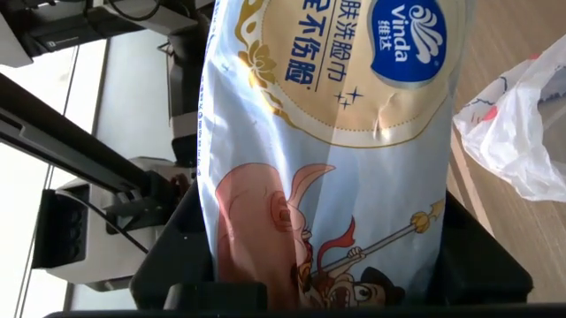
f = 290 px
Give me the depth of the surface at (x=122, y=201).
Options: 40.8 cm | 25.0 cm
40.8 cm
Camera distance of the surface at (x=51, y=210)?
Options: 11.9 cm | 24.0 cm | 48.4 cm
48.4 cm
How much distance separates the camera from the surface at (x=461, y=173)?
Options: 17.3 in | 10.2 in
17.3 in
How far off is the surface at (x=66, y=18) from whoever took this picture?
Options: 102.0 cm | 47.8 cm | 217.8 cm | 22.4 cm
47.8 cm
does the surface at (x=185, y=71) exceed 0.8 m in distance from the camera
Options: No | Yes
No
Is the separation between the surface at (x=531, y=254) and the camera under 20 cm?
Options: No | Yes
No
